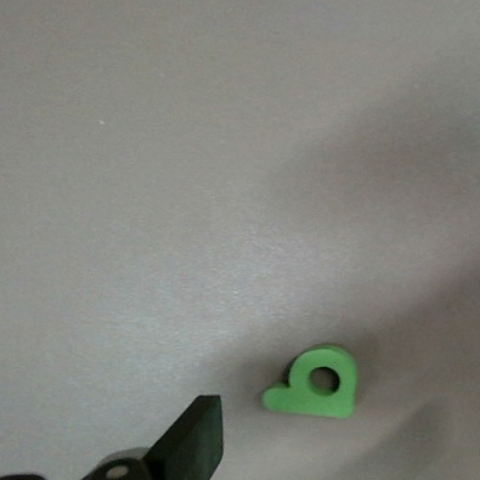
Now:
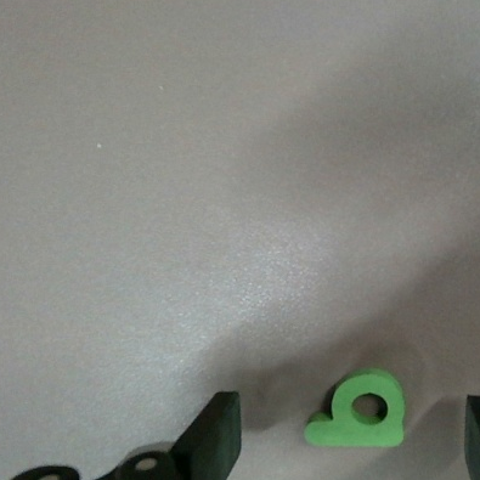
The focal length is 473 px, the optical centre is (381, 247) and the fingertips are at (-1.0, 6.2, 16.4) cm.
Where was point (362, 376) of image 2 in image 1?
[321, 350]
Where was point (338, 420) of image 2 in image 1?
[294, 389]
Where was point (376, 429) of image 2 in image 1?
[327, 400]
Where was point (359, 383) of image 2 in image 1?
[317, 356]
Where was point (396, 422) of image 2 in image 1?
[347, 395]
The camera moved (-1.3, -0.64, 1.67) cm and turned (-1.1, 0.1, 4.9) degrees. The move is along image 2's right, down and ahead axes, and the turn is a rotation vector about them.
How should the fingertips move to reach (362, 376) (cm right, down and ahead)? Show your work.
In image 1: (321, 350)
Lens distortion: small
With the camera's turn undone = (321, 350) rotated by (1.1, -0.1, -4.9) degrees = (329, 345)
Disparity in x = 329 − 362 = -33 px
Pixels from centre = 329 − 381 = -52 px
Depth = (focal length × move right − pixels from centre × move ahead) ÷ disparity = (473 × (-1.3) − (-52) × 1.67) ÷ (-33) = (-614.9 − (-86.84)) ÷ (-33) = -528.06 ÷ (-33) = 16.0 cm
Right of the camera = (x − centre x) × depth ÷ focal length = (362 − 381) × 16.0 ÷ 473 = -0.6 cm
Down from the camera = (y − centre y) × depth ÷ focal length = (376 − 247) × 16.0 ÷ 473 = 4.4 cm
From the fingertips = (right, down, depth) − fingertips = (-0.6, 4.4, 16.0) − (-1.0, 6.2, 16.4) = (0.4, -1.8, -0.4) cm
If I closed now, would that point be between the fingertips? no
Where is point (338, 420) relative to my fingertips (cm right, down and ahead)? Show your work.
In image 1: (294, 389)
Lens distortion: small
With the camera's turn undone = (294, 389) rotated by (1.1, -0.1, -4.9) degrees = (306, 386)
Disparity in y = 386 − 420 = -34 px
Pixels from centre = 386 − 247 = 139 px
Depth = (focal length × move down − pixels from centre × move ahead) ÷ disparity = (473 × (-0.64) − 139 × 1.67) ÷ (-34) = (-302.72 − 232.13) ÷ (-34) = -534.85 ÷ (-34) = 15.7 cm
Right of the camera = (x − centre x) × depth ÷ focal length = (338 − 381) × 15.7 ÷ 473 = -1.4 cm
Down from the camera = (y − centre y) × depth ÷ focal length = (420 − 247) × 15.7 ÷ 473 = 5.7 cm
From the fingertips = (right, down, depth) − fingertips = (-1.4, 5.7, 15.7) − (-1.0, 6.2, 16.4) = (-0.4, -0.5, -0.7) cm
If I closed now, would that point be between the fingertips? yes
